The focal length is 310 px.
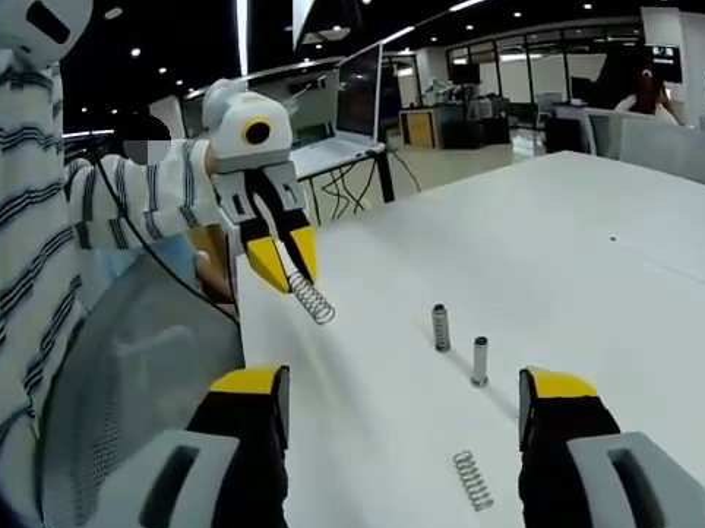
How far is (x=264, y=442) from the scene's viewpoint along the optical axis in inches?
4.05

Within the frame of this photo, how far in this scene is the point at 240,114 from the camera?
228 mm

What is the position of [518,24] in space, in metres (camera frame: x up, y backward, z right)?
(4.368, -3.773, 2.868)

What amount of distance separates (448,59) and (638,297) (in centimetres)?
617.3

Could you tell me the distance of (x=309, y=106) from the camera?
209.02 inches

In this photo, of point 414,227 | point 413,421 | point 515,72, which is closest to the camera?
point 413,421

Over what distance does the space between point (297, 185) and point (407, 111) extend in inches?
207.74

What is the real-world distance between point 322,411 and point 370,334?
118 mm

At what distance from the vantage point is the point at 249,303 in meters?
0.489

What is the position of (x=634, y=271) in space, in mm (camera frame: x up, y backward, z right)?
(-21, -310, 399)

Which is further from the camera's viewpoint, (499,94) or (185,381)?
(499,94)

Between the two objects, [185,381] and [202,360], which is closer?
[185,381]

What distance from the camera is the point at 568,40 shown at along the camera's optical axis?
11.085 feet

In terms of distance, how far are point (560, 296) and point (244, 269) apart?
55.6cm

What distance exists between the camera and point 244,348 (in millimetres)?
394

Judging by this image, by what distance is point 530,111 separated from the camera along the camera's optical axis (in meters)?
4.323

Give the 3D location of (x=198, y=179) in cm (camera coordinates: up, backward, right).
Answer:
(8.9, -30.6, -17.4)

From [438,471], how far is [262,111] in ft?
1.075

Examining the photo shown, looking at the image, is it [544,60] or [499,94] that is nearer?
[544,60]

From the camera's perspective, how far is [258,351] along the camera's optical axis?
38.2cm

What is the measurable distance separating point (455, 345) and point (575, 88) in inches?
213.45

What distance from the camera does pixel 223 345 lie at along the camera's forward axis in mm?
383

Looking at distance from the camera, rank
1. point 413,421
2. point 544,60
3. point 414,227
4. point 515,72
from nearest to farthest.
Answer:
point 413,421 → point 414,227 → point 544,60 → point 515,72
